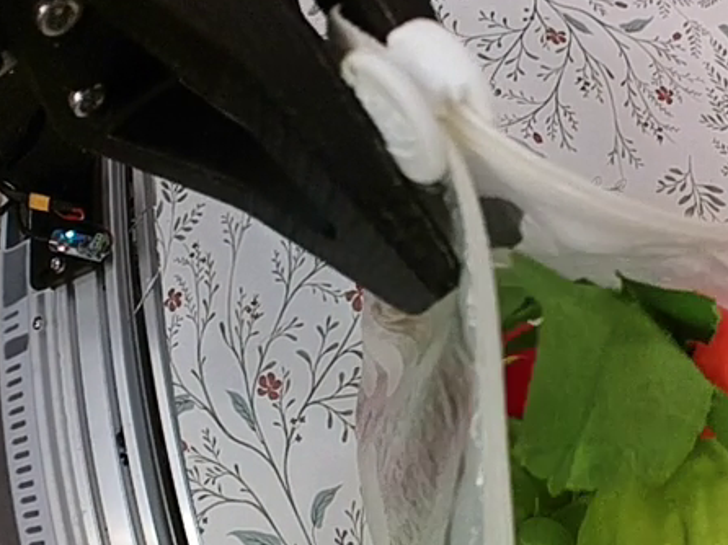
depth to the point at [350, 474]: 30 cm
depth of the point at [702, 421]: 8 cm
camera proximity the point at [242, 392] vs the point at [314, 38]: the point at [314, 38]
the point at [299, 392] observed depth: 32 cm
